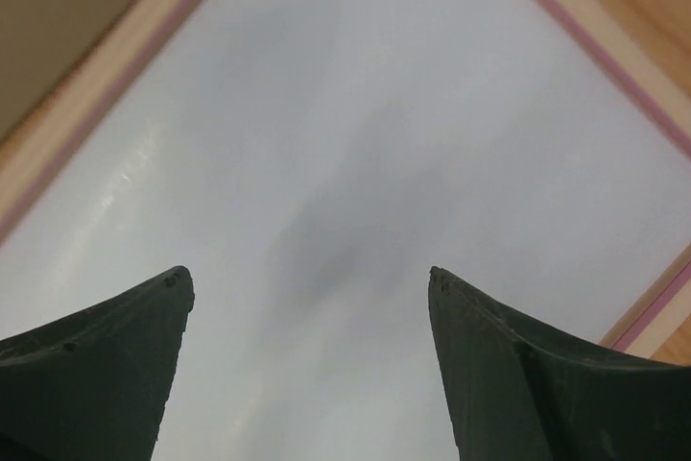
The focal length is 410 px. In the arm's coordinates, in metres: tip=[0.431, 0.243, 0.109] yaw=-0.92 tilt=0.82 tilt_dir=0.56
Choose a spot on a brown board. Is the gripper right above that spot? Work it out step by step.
Brown board: pixel (2, 47)
Where the gripper would land: (300, 251)
Gap right in the image ≈ -0.152 m
Gap up in the image ≈ 0.109 m
Image right, in the arm's axes = (cos(yaw), sin(yaw)) = (cos(-0.92), sin(-0.92)) = (0.606, -0.796)
Image up, in the arm's axes = (-sin(yaw), cos(yaw)) = (0.796, 0.606)
Move = gap right × image right + gap up × image up = -0.152 × (0.606, -0.796) + 0.109 × (0.796, 0.606) = (-0.005, 0.187) m
Target = tip + move = (0.431, 0.243) + (-0.005, 0.187) = (0.426, 0.430) m
Length of the move = √((-0.005)² + 0.187²) = 0.187 m
Lined up (within 0.02 m)? 0.187 ≥ 0.02, so no
